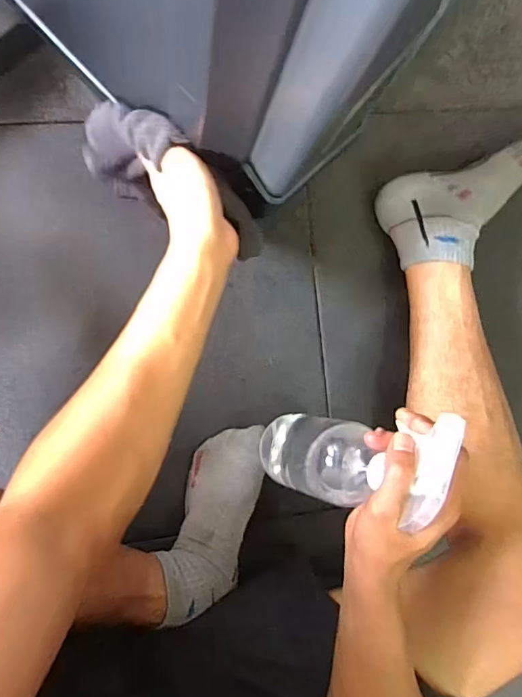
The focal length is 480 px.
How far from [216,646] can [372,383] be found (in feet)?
1.100

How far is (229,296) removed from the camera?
1.898 feet

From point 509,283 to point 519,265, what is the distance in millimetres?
29

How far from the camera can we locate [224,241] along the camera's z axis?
15.48 inches

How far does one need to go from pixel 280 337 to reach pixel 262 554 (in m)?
0.249

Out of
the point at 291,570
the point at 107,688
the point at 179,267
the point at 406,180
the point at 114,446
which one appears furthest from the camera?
the point at 406,180

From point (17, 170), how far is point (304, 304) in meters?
0.361

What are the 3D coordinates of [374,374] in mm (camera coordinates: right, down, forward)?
(142, 32, 599)

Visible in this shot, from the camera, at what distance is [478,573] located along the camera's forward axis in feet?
1.521

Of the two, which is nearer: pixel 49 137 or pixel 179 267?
pixel 179 267

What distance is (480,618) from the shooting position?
45.2 centimetres

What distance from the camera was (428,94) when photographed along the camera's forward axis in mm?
624

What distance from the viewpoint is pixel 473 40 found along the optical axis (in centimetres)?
62.3

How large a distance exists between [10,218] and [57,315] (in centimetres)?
11.8

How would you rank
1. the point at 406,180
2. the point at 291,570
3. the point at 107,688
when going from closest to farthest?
the point at 107,688 < the point at 291,570 < the point at 406,180

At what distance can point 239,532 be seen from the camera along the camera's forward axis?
52.3 centimetres

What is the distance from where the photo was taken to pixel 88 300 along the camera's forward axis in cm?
56.0

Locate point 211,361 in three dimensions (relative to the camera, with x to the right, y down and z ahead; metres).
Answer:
(-0.061, 0.016, 0.587)

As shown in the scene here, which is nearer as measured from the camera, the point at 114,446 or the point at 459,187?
the point at 114,446

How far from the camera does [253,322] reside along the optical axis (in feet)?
1.926

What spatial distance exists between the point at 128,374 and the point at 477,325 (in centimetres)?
38.4

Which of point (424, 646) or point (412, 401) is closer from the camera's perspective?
point (424, 646)

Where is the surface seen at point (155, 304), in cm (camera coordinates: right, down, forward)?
(-8.1, -3.3, 37.0)
